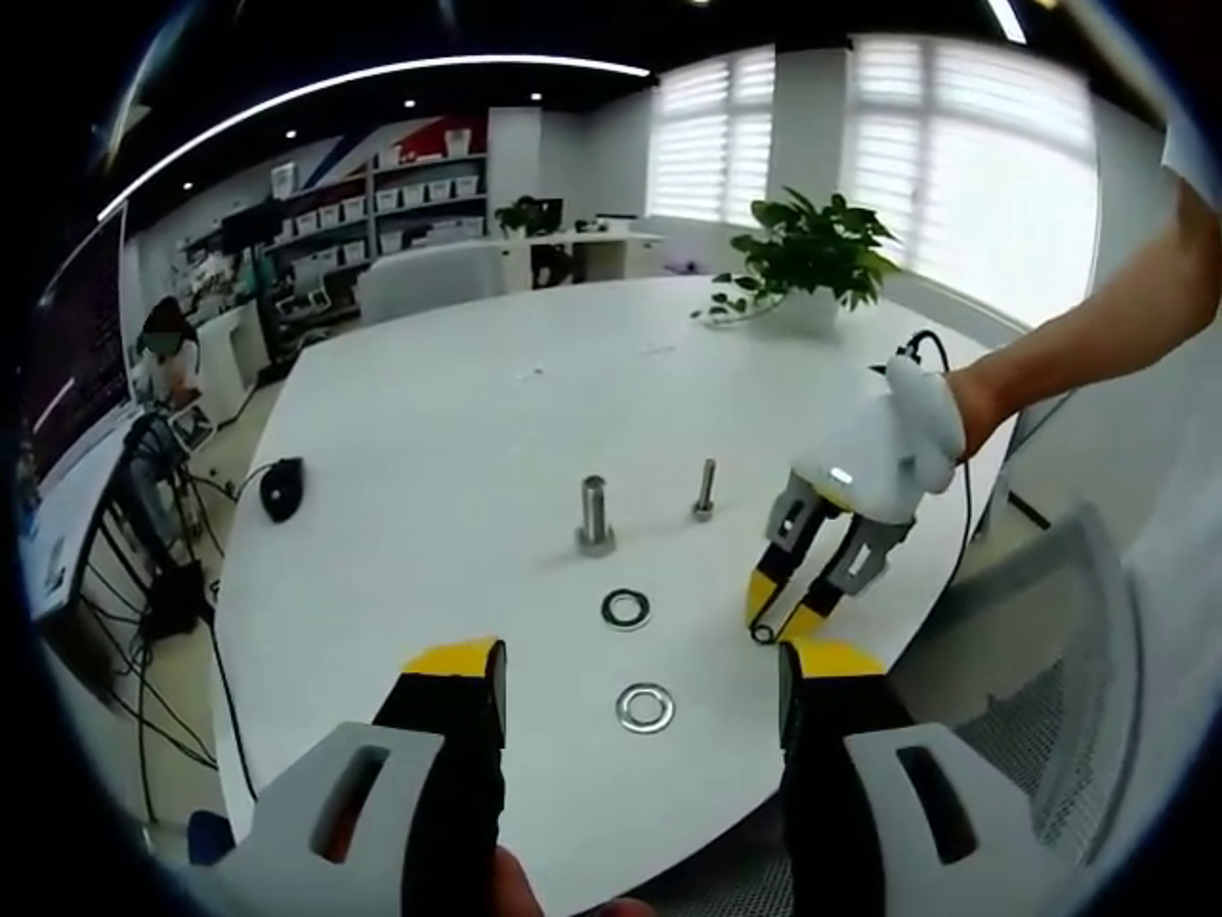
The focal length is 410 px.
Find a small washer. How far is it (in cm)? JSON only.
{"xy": [621, 600], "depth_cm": 29.2}
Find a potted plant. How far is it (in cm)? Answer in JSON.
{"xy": [816, 262], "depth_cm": 76.8}
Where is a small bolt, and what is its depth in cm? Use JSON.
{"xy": [701, 511], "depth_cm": 36.4}
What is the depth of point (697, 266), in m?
3.160
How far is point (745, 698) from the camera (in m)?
0.229
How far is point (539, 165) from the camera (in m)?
3.360
